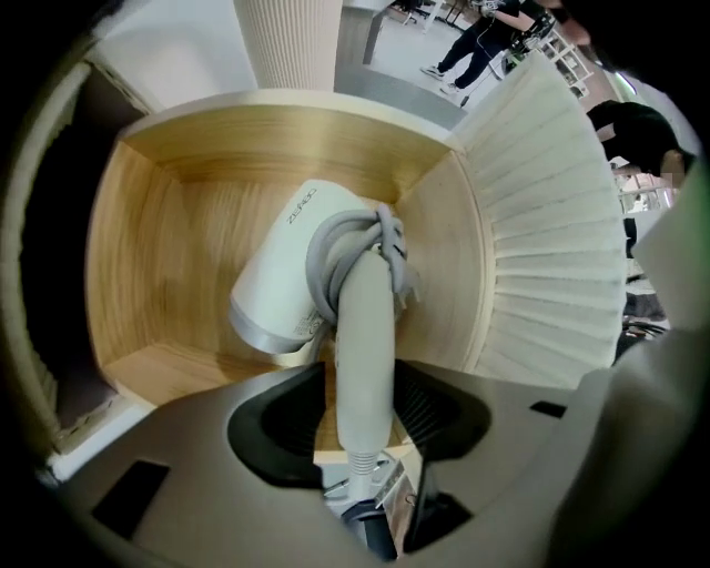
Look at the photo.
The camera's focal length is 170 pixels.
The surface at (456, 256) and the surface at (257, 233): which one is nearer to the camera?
The surface at (456, 256).
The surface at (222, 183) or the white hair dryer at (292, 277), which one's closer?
The white hair dryer at (292, 277).
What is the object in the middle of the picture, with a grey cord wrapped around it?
It is a white hair dryer.
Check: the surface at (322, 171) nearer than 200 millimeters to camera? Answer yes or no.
Yes.
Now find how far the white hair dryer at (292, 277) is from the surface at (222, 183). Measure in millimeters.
166 millimeters.
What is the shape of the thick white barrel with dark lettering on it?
Roughly cylindrical
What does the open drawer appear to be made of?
Light-coloured wood
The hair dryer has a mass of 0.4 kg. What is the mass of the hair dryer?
The hair dryer has a mass of 0.4 kg.
